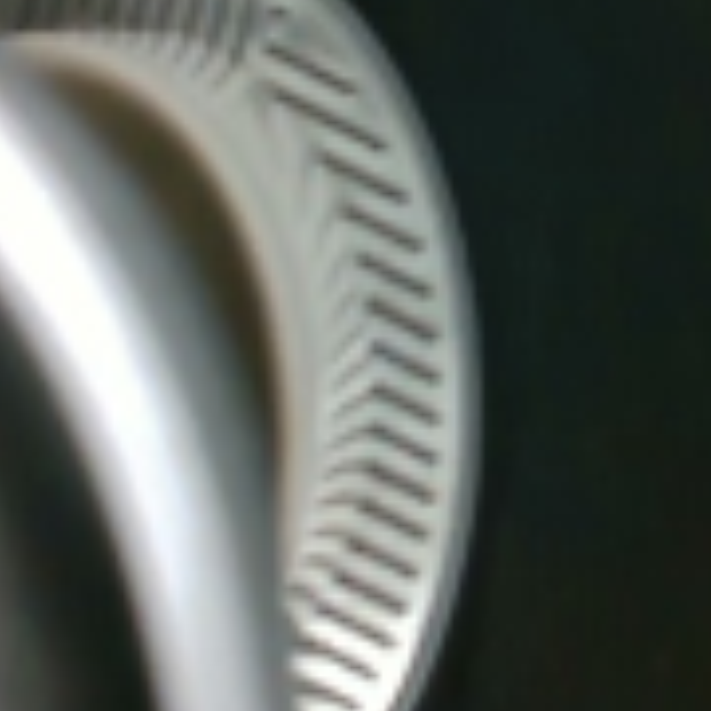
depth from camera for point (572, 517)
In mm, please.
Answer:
450 mm
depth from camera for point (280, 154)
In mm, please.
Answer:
411 mm
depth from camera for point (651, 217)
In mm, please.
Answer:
445 mm
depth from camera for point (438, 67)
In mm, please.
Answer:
448 mm
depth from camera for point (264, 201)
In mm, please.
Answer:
366 mm
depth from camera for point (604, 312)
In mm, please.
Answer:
447 mm
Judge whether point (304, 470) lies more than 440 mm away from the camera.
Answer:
nope
